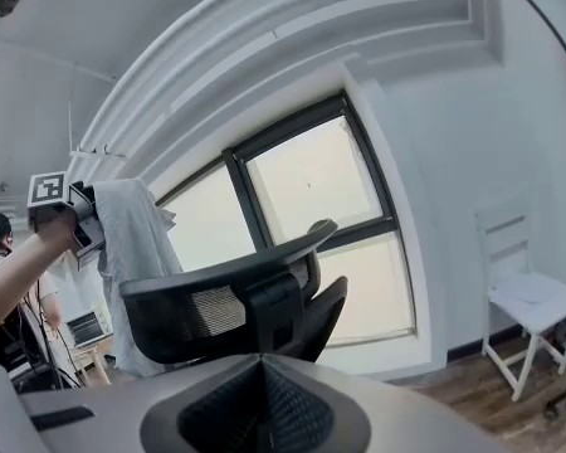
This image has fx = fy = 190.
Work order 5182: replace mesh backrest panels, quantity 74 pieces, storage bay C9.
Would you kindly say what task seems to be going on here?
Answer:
Someone appears to be using a hand-held gripper to handle a pale cloth beside an office chair.
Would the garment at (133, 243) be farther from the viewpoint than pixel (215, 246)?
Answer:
no
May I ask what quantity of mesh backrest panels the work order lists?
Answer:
74 pieces
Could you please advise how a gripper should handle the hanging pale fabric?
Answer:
Pinch it gently but securely near an edge and lift it slowly so that it doesn't snag on anything nearby.
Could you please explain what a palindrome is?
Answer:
A palindrome is a word or phrase that reads the same forwards and backwards, such as "level".
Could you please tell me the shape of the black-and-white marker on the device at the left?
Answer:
Square
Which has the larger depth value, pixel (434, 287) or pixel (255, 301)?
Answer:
pixel (434, 287)
